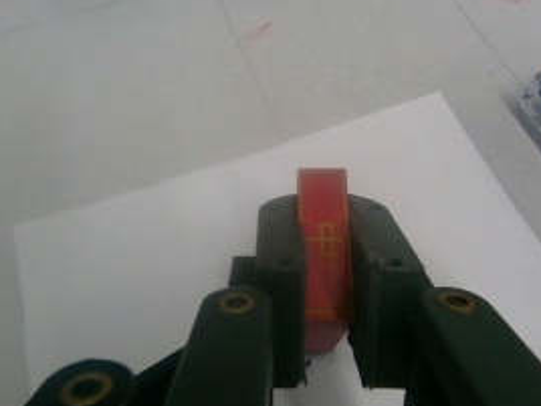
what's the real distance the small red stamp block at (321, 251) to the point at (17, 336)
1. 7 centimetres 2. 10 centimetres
2.
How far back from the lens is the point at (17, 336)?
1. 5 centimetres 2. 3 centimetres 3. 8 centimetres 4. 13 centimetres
4.
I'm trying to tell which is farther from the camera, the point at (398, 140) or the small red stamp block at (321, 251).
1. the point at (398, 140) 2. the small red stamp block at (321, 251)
1.
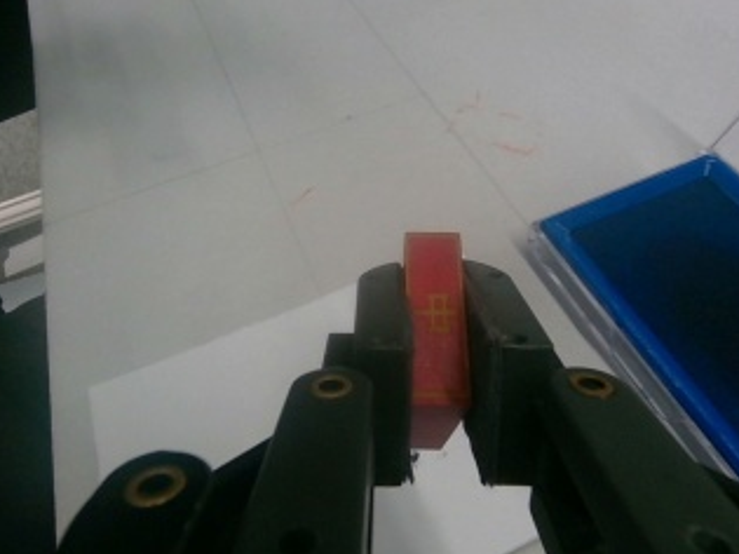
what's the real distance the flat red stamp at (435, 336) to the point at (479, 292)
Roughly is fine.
1 centimetre
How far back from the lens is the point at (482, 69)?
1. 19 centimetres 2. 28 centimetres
2.
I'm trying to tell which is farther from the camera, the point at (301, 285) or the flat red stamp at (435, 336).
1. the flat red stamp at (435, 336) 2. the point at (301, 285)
2.
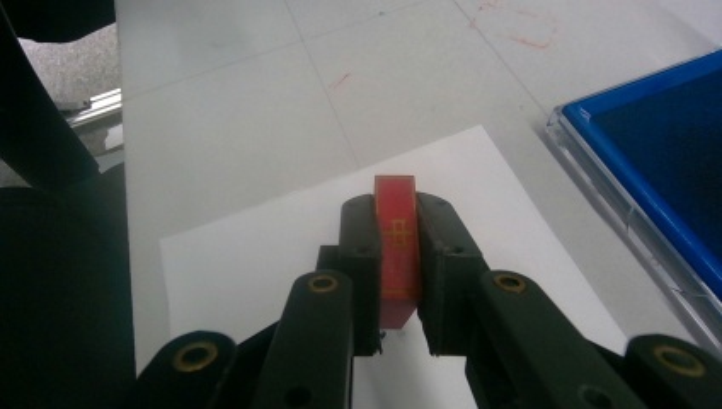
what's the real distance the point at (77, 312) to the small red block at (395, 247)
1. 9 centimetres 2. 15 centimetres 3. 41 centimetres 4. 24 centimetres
2.
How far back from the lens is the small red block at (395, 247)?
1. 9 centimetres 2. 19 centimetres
1.
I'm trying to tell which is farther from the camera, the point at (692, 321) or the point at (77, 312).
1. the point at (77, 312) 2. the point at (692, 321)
1.
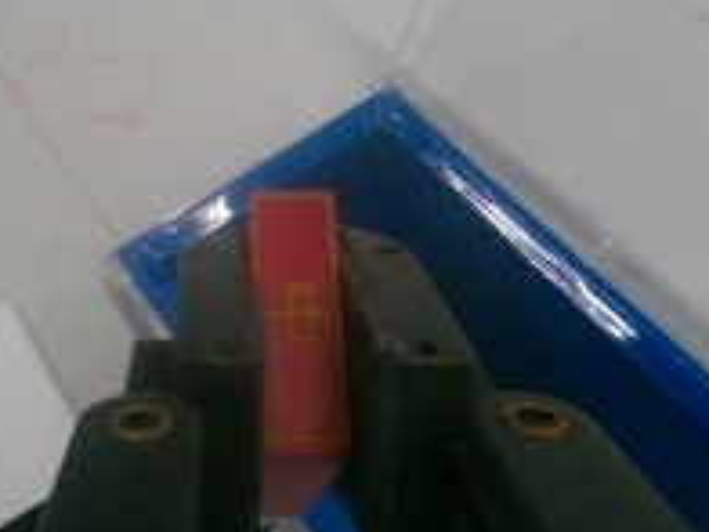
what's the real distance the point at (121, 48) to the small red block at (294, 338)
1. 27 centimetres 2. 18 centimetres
2.
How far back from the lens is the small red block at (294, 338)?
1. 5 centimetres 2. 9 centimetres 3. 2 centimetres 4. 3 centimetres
2.
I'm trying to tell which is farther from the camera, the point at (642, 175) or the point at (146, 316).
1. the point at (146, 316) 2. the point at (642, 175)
2.
